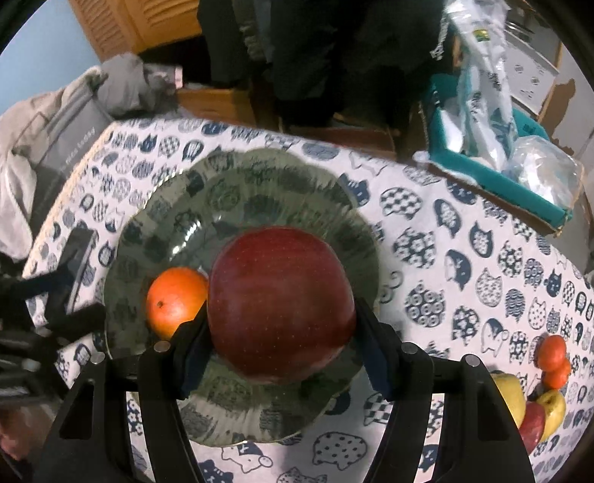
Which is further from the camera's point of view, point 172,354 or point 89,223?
point 89,223

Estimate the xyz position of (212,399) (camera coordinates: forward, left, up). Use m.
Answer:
(0.167, 0.074, -0.142)

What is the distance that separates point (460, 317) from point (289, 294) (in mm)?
177

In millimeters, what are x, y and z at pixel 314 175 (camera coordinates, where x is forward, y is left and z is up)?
(229, -18, 66)

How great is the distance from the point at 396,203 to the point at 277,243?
0.512 ft

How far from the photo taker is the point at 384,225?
201 millimetres

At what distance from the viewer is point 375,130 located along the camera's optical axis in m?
0.57

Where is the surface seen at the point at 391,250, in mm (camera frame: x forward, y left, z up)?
(185, -79, -7)

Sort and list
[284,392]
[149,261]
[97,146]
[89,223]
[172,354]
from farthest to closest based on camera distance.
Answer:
1. [97,146]
2. [89,223]
3. [149,261]
4. [284,392]
5. [172,354]

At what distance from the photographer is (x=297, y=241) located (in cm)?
9.6

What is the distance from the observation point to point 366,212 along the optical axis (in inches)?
8.40

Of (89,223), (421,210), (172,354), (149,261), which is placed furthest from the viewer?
(89,223)

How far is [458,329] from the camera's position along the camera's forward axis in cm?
16.0

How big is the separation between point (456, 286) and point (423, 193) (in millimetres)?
92

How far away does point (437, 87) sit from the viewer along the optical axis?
1.078ft

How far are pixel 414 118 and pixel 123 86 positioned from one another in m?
0.77

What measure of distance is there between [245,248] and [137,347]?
0.659ft

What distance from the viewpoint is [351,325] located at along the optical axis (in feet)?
0.32

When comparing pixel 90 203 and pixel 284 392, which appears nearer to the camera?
pixel 284 392

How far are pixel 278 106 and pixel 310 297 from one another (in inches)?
29.37

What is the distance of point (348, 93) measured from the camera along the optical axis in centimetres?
47.2

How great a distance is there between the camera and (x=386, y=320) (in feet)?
0.53

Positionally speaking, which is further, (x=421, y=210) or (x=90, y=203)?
(x=90, y=203)
